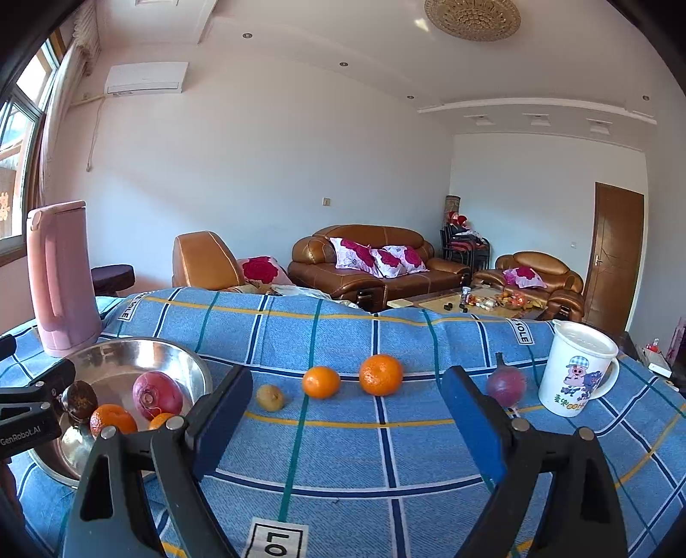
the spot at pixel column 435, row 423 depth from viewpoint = 9.1 inches
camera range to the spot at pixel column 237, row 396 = 3.6 inches
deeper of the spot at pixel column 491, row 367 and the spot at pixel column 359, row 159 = the spot at pixel column 359, row 159
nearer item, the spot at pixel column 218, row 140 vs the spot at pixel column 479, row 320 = the spot at pixel column 479, row 320
